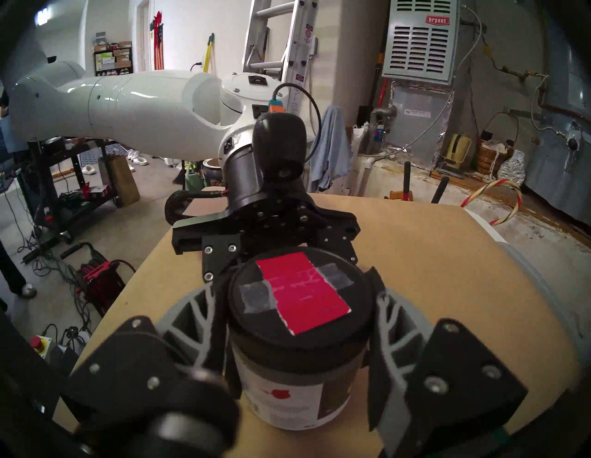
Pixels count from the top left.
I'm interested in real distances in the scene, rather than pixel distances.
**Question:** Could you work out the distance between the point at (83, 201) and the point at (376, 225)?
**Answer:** 2.304 metres

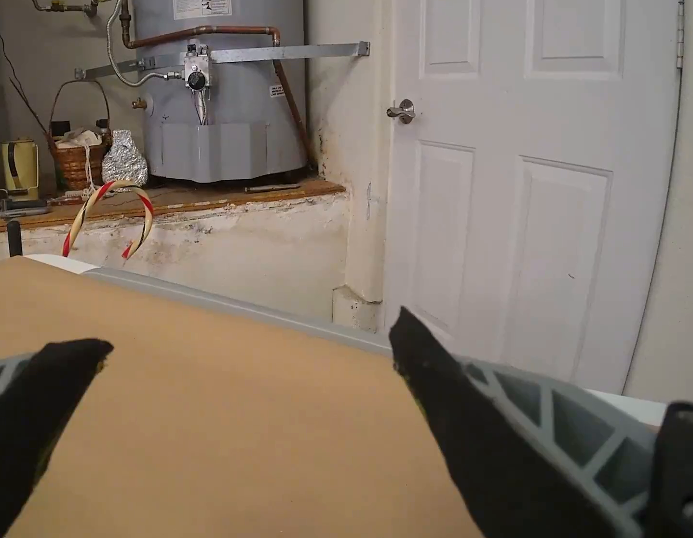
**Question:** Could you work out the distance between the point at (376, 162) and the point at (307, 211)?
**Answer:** 0.278 metres

